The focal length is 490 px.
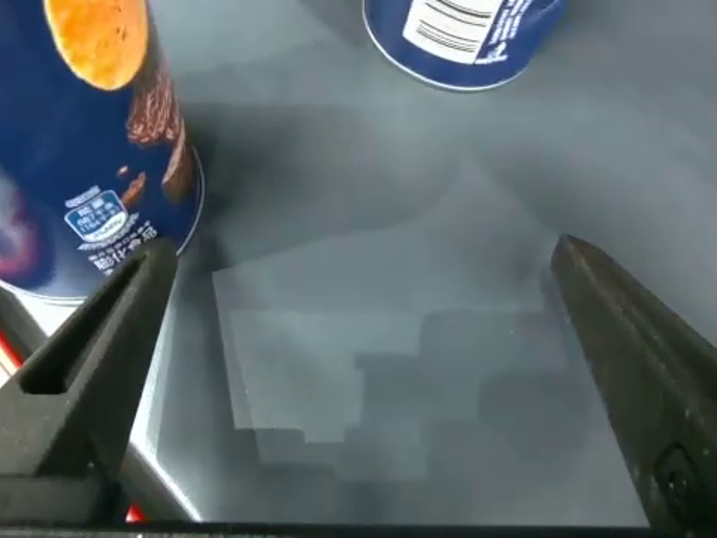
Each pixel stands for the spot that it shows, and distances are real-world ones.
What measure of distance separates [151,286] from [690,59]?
225 millimetres

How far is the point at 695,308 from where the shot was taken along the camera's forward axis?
16.5cm

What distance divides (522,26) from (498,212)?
0.061m

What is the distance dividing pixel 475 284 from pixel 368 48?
9.6 centimetres

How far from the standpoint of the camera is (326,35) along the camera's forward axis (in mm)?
180

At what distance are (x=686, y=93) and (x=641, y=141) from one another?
0.114 feet

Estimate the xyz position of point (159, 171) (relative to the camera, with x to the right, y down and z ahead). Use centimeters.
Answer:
(-4.6, -2.2, 10.9)

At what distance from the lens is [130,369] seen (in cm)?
9.3

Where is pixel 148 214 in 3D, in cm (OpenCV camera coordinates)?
(-5.1, -1.3, 11.4)

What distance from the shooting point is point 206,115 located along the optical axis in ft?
0.518

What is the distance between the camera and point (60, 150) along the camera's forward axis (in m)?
0.083

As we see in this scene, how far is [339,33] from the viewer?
7.15 inches

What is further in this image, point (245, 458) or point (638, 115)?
point (638, 115)

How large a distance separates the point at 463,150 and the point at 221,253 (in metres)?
0.089

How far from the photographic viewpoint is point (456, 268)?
6.07 inches

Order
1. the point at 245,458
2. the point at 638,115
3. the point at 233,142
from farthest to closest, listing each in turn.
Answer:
the point at 638,115 > the point at 233,142 > the point at 245,458

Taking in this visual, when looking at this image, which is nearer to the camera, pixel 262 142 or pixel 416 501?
pixel 416 501

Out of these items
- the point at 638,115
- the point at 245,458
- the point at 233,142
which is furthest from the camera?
the point at 638,115

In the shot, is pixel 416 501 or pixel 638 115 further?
pixel 638 115

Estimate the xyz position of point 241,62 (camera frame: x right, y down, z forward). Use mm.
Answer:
(-41, -73, 169)

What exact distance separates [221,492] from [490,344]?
3.32 inches

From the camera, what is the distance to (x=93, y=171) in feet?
0.303

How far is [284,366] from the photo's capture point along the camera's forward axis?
133 mm
